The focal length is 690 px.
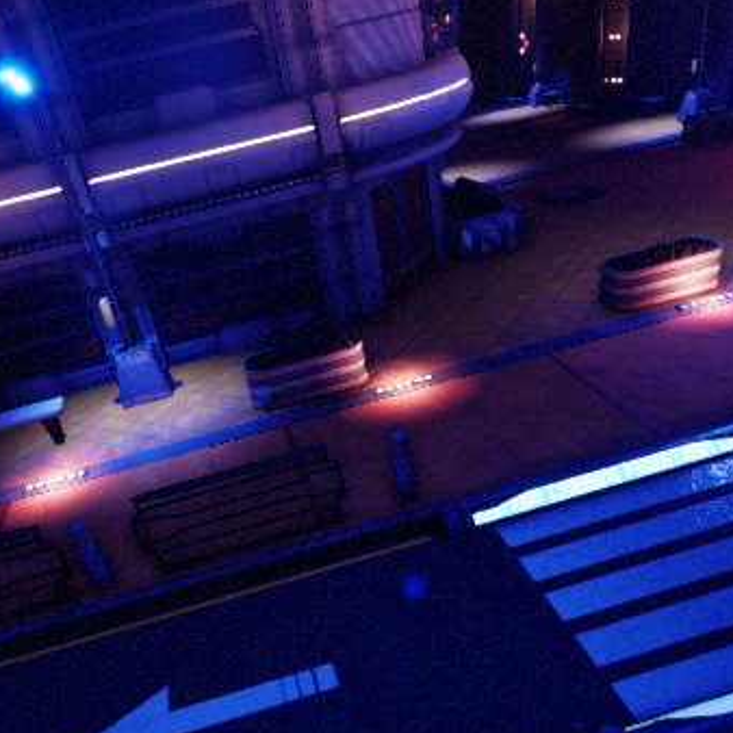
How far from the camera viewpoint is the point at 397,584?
8393 millimetres

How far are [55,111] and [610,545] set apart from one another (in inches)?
476

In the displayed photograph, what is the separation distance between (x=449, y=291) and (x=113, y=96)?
823 centimetres

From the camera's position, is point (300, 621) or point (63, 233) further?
point (63, 233)

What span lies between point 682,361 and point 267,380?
279 inches

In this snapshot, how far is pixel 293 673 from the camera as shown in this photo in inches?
288

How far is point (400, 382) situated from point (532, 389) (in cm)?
243

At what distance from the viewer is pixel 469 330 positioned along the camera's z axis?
14.8 meters

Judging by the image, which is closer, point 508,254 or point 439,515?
point 439,515

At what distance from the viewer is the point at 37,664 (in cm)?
802

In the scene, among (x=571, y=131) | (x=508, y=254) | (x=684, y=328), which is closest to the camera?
(x=684, y=328)

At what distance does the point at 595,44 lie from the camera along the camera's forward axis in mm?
37513

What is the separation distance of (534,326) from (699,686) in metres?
8.82

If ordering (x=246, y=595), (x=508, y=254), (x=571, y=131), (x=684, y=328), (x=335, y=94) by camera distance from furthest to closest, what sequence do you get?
(x=571, y=131), (x=508, y=254), (x=335, y=94), (x=684, y=328), (x=246, y=595)

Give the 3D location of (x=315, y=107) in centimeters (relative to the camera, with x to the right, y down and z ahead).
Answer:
(-100, -465, 1378)

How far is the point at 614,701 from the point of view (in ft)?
21.1

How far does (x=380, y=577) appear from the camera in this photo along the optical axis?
855 cm

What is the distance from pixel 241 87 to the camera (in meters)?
14.4

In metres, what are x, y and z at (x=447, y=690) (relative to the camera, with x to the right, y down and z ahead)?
(0.84, 3.38, 6.81)

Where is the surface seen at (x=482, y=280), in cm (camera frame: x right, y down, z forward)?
(273, -190, 1742)

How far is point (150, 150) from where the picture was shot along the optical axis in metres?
13.4

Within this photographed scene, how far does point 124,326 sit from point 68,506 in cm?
436

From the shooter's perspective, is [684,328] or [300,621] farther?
[684,328]
